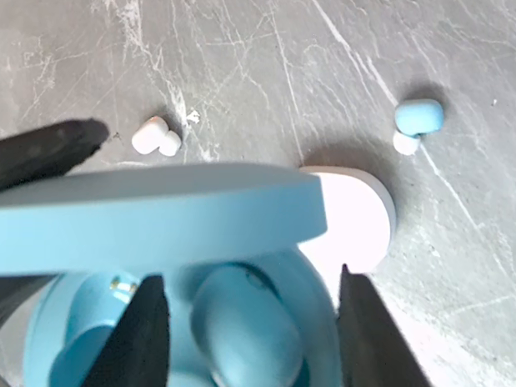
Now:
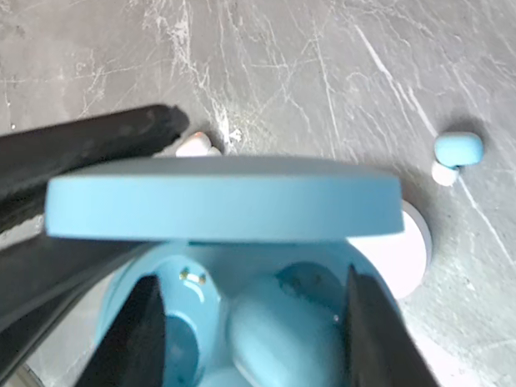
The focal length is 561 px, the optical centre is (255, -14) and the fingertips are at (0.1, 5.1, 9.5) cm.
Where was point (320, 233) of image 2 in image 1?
[247, 247]
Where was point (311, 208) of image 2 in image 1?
[235, 223]
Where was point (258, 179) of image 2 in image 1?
[177, 198]
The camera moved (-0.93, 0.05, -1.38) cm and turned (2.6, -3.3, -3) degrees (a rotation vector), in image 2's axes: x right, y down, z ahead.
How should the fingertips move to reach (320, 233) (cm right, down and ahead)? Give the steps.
Match in image 1: (247, 247)
Lens distortion: small
With the camera's turn undone = (247, 247) rotated by (-2.6, 3.3, 3) degrees = (265, 279)
Disparity in x = 265 - 320 = -55 px
Pixels from centre = 265 - 255 = 10 px
Depth = (focal length × move right - pixels from centre × move ahead) / disparity = (561 × (-0.93) - 10 × (-1.38)) / (-55) = (-521.73 - (-13.8)) / (-55) = -507.93 / (-55) = 9.2 cm
Right of the camera ≈ 1.1 cm
Down from the camera ≈ 3.8 cm
From the fingertips = (right, down, depth) - fingertips = (1.1, 3.8, 9.2) - (0.1, 5.1, 9.5) = (1.0, -1.3, -0.3) cm
Would the fingertips close on that exact spot? maybe
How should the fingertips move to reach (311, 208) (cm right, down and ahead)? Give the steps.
Match in image 1: (235, 223)
Lens distortion: small
With the camera's turn undone = (235, 223) rotated by (-2.6, 3.3, 3) degrees = (254, 253)
Disparity in x = 254 - 311 = -57 px
Pixels from centre = 254 - 255 = -1 px
Depth = (focal length × move right - pixels from centre × move ahead) / disparity = (561 × (-0.93) - (-1) × (-1.38)) / (-57) = (-521.73 - 1.38) / (-57) = -523.11 / (-57) = 9.2 cm
Right of the camera ≈ 0.9 cm
Down from the camera ≈ 3.4 cm
From the fingertips = (right, down, depth) - fingertips = (0.9, 3.4, 9.2) - (0.1, 5.1, 9.5) = (0.8, -1.7, -0.3) cm
Would the fingertips close on that exact spot? maybe
